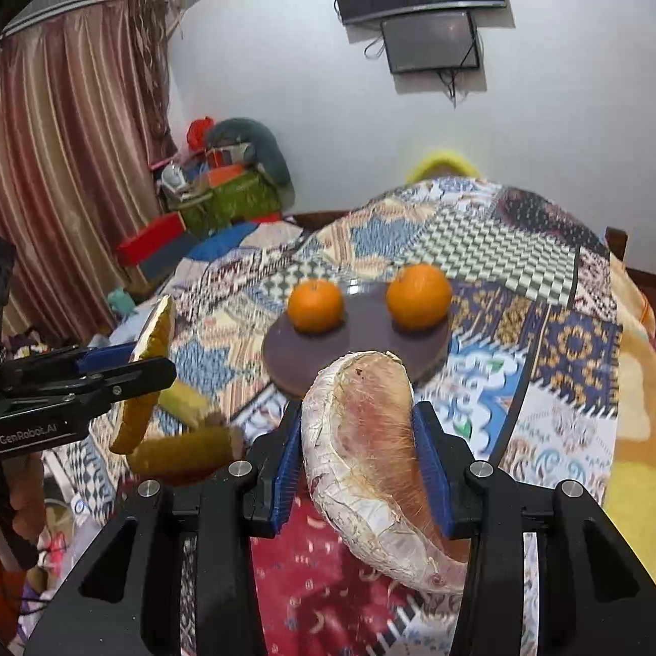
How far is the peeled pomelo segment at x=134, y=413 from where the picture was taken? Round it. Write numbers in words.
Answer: Fourteen centimetres.
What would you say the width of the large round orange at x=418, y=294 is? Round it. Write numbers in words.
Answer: Six centimetres.
